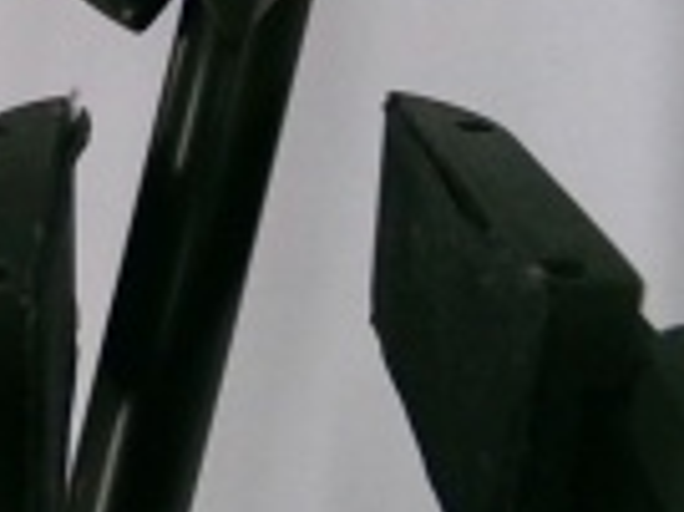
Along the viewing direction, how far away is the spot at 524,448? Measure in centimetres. That's 8.1 centimetres.
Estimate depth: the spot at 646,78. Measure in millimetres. It's about 196 millimetres away.
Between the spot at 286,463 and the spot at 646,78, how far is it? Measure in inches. I'd say 3.8 inches.
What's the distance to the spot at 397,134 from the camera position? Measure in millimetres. Estimated at 101 millimetres.
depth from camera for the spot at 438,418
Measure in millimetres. 95 millimetres.
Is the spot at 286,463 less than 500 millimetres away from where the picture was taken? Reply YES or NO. YES.
